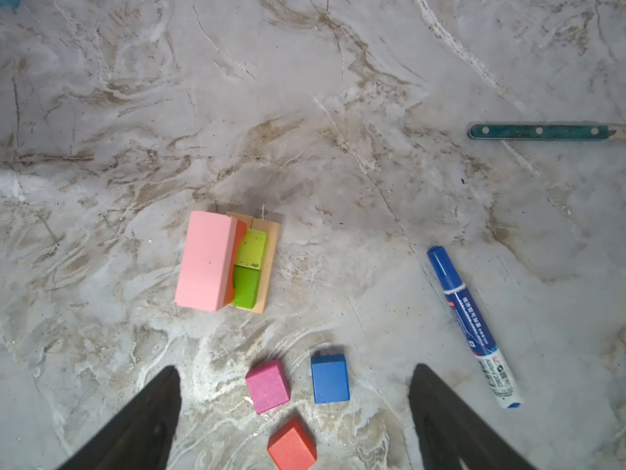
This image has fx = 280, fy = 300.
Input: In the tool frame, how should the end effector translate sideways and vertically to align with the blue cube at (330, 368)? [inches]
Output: Aligning the claw with the blue cube at (330, 368) in the tool frame takes 1.2 inches to the right and 4.6 inches down.
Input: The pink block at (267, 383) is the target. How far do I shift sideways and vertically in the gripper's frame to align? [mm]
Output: To line the gripper up with the pink block at (267, 383) in its own frame, it should move 22 millimeters to the left and 129 millimeters down.
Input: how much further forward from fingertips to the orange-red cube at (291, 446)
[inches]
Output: 2.5 inches along the approach axis.
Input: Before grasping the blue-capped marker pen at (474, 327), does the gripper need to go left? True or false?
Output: false
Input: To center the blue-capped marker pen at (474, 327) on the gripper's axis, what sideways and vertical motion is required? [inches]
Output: You'd move 5.8 inches to the right and 3.3 inches down.
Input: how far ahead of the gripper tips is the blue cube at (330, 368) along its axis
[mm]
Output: 92 millimeters in the pointing direction.
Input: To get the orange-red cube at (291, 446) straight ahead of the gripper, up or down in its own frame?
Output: For pointing at the orange-red cube at (291, 446), the required vertical shift in the gripper frame is down.
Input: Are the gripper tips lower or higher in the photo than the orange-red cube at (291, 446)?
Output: In the photo, the gripper tips appear higher than the orange-red cube at (291, 446).
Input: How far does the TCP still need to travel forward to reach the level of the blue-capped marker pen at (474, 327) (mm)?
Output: 100 millimeters more.
